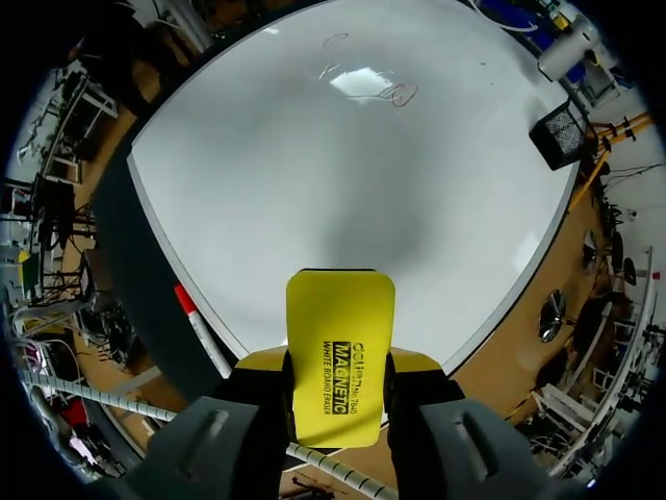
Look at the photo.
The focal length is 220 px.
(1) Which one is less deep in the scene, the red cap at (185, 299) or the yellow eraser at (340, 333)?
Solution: the yellow eraser
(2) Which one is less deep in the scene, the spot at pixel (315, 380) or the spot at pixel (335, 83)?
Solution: the spot at pixel (315, 380)
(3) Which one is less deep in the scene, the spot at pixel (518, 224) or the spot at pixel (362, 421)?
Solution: the spot at pixel (362, 421)
